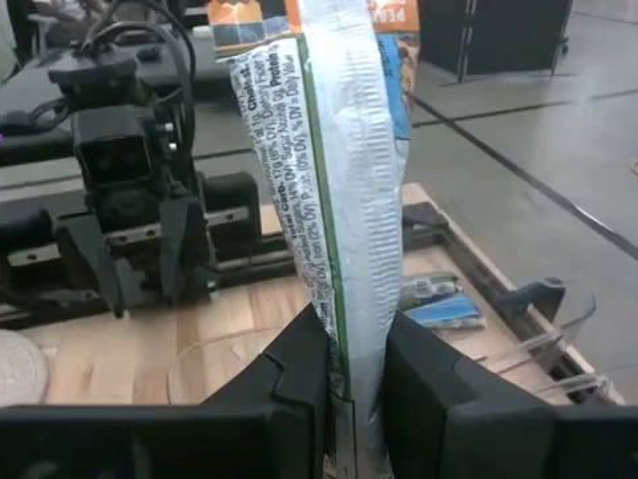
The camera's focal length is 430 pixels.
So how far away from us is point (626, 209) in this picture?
216.8 centimetres.
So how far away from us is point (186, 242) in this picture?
29.8 centimetres.
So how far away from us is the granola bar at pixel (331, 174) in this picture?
8.0 centimetres.
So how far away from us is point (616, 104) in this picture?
327.6 centimetres.
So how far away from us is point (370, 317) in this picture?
8.3 centimetres.
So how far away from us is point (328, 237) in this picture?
8.0 centimetres.
